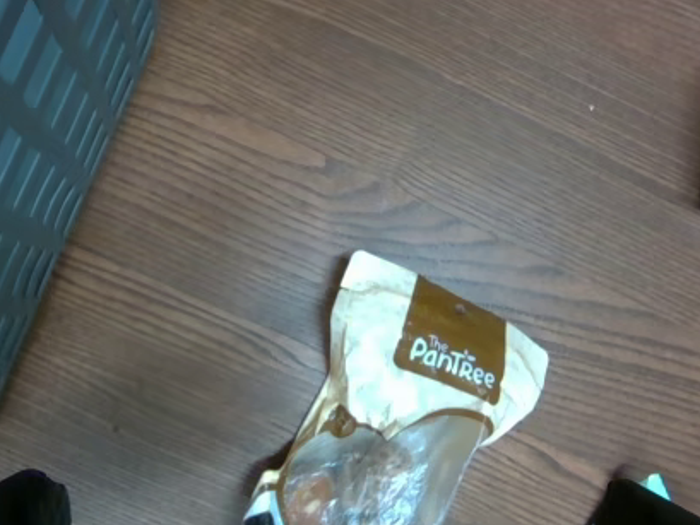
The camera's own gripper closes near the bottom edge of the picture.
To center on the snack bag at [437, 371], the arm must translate right.
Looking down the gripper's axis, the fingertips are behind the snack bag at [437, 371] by 21.0cm.
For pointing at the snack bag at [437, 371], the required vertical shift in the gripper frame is down.
